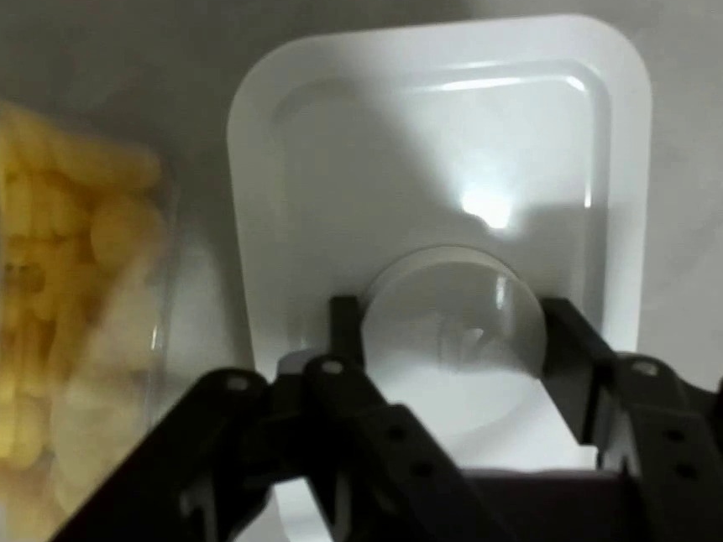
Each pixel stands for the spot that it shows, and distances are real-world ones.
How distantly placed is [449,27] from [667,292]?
0.16 meters

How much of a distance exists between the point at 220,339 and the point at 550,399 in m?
0.13

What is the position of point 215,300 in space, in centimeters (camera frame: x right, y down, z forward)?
(-5.8, 1.2, 24.1)

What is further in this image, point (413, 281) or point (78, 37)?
point (78, 37)

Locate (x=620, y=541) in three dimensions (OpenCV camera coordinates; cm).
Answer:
(3.5, 3.7, 8.5)

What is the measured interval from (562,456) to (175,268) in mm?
153

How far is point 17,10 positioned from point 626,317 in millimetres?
229

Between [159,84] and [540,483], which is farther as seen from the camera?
[159,84]

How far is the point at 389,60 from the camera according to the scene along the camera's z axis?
0.505 ft

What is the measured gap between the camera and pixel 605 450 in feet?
0.42

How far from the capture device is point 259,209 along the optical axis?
0.16m

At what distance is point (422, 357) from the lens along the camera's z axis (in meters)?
0.17

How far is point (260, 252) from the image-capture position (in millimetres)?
166

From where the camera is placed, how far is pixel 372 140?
0.526 ft

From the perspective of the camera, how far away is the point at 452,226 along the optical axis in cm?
16.8

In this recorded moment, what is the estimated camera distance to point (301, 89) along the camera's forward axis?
15.5cm

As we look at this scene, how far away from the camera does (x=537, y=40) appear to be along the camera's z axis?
0.505 feet

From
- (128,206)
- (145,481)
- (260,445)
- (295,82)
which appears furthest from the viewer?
(128,206)

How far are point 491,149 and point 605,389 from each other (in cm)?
6.7

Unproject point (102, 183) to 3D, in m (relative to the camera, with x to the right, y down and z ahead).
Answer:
(-0.078, -0.026, 0.183)

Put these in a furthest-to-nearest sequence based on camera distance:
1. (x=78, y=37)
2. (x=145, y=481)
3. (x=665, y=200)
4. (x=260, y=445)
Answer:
(x=665, y=200), (x=78, y=37), (x=260, y=445), (x=145, y=481)

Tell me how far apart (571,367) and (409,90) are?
7.9 cm
